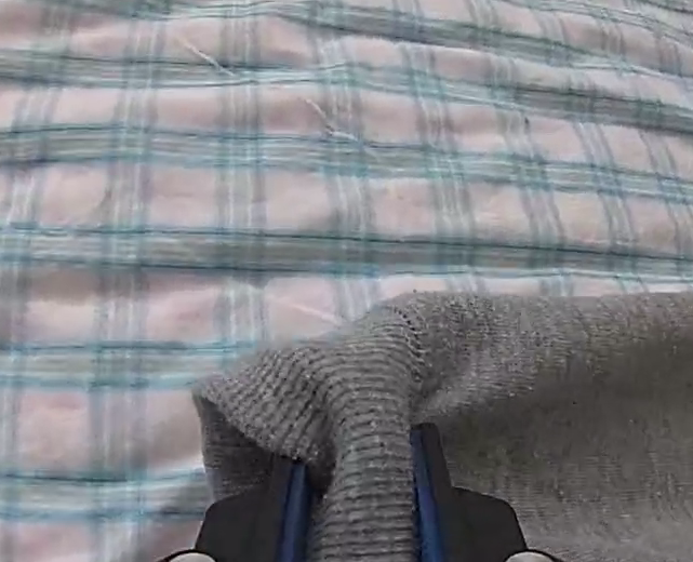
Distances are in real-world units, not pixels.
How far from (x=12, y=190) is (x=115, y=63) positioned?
5.8cm

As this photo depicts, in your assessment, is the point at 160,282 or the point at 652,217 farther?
the point at 652,217

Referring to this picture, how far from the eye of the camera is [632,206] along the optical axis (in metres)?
0.225

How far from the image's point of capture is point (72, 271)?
0.169 m

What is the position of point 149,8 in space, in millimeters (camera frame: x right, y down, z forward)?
(-71, -98, 218)

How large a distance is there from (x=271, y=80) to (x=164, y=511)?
0.138m

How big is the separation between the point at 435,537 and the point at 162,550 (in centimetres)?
8.4

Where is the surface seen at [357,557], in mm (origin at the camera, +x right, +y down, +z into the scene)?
(2, 44, 100)

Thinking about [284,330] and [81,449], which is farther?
[284,330]

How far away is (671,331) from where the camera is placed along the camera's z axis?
17.2cm

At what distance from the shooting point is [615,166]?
23.2 centimetres

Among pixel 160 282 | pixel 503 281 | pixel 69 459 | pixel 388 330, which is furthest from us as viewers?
pixel 503 281

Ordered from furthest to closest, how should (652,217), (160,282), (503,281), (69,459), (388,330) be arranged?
(652,217), (503,281), (160,282), (69,459), (388,330)

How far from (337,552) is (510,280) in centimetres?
12.0

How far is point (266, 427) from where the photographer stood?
0.110 m

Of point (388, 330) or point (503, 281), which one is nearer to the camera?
point (388, 330)

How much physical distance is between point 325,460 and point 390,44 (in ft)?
0.563

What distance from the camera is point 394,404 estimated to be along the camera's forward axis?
0.114m

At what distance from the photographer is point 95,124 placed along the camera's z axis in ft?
0.624

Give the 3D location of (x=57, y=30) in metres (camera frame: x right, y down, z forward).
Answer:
(-0.100, -0.086, 0.203)

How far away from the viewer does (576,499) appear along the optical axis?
5.99 inches

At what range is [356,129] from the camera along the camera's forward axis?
0.211m
